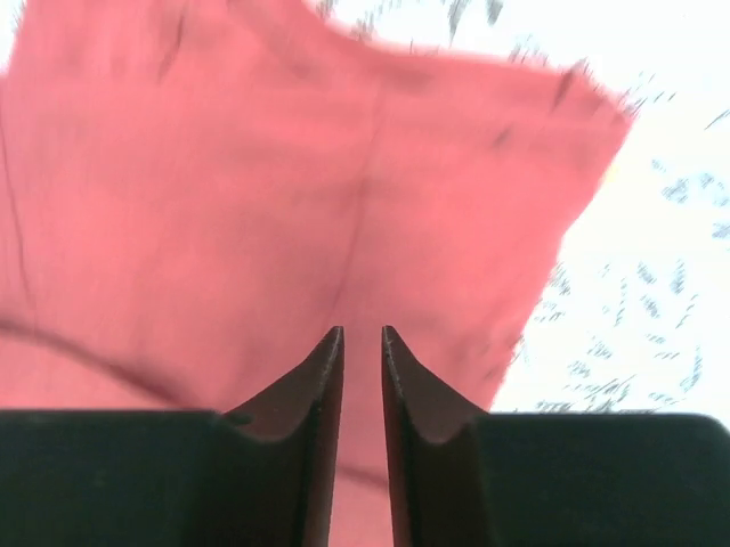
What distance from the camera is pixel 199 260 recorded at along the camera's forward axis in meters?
0.20

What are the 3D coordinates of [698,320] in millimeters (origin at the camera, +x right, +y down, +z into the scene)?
(161, 20, 214)

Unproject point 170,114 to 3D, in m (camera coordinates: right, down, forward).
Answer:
(-0.084, -0.070, 0.191)

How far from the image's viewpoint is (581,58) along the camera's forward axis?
20.5 centimetres

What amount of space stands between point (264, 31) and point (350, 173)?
70mm

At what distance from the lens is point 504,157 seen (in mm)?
197

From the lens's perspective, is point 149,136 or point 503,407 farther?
point 503,407

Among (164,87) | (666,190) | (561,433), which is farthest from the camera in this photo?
(666,190)

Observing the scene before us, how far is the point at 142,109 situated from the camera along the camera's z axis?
19.0 centimetres

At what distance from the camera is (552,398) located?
8.44 inches

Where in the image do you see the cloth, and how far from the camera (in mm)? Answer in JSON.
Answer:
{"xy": [229, 204], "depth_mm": 196}

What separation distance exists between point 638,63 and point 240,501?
24.7 centimetres

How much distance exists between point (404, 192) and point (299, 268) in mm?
57

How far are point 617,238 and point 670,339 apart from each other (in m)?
0.06

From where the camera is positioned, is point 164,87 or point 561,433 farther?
point 164,87

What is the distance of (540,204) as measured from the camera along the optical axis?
0.20 m

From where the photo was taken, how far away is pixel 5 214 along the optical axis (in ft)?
0.64

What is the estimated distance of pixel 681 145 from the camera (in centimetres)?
20.9
